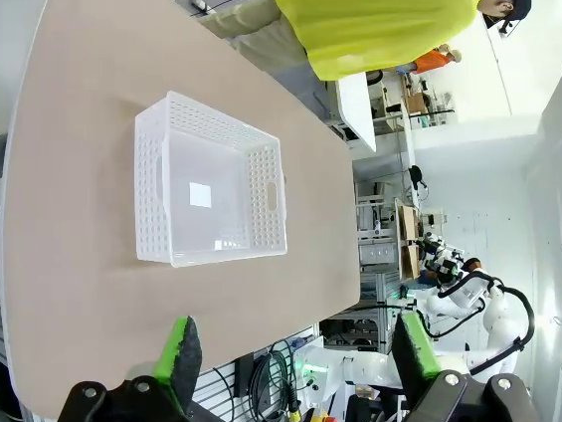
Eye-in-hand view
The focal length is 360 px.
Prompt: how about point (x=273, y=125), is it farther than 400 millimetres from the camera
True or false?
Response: True

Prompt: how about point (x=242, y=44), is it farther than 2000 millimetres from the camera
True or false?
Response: False

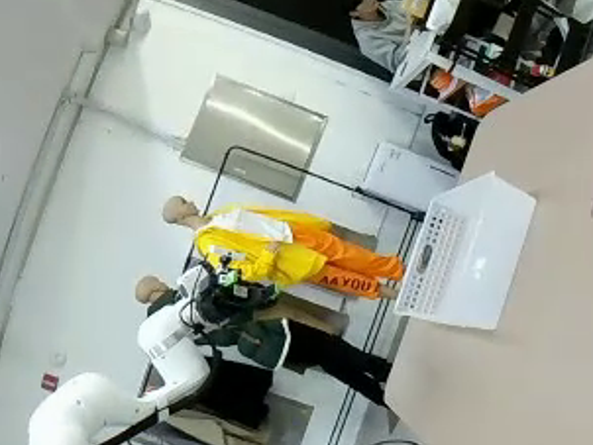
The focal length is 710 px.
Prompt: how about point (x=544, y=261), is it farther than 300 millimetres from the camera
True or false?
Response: True

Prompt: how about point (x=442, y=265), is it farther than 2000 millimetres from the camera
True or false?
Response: False

